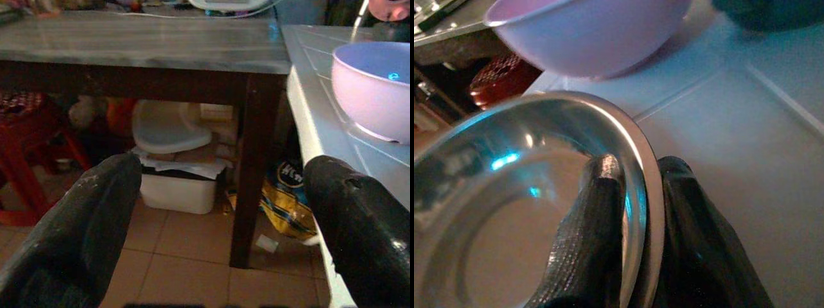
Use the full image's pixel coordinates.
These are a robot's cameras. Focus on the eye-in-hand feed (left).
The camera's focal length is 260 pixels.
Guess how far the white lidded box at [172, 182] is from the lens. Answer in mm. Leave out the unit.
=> 899
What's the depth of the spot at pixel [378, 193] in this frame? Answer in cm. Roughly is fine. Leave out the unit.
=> 7
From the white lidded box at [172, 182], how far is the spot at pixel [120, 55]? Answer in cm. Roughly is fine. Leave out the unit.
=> 53
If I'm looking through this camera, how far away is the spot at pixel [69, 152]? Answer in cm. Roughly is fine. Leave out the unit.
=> 104
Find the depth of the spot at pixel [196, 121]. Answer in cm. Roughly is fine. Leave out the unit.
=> 97
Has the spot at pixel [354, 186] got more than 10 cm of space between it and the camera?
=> No
